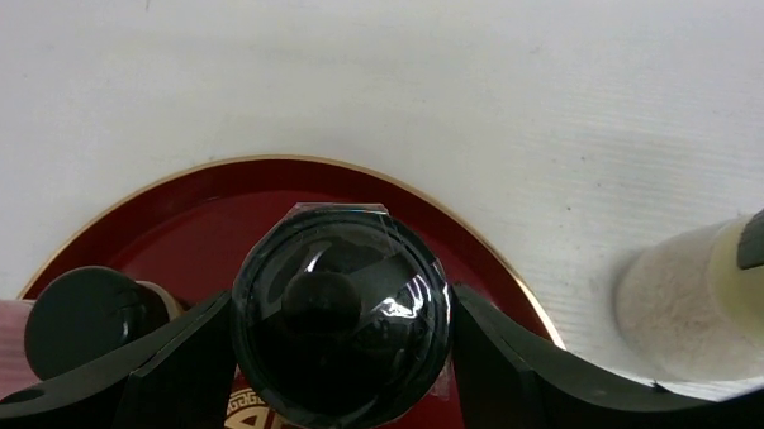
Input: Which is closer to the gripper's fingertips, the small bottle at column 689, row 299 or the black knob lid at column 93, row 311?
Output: the black knob lid
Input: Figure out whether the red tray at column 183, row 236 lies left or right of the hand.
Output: left
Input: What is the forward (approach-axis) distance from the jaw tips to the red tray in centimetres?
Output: 9.7 cm
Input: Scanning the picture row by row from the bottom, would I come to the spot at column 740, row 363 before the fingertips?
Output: yes
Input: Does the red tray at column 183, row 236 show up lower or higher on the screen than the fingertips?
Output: higher
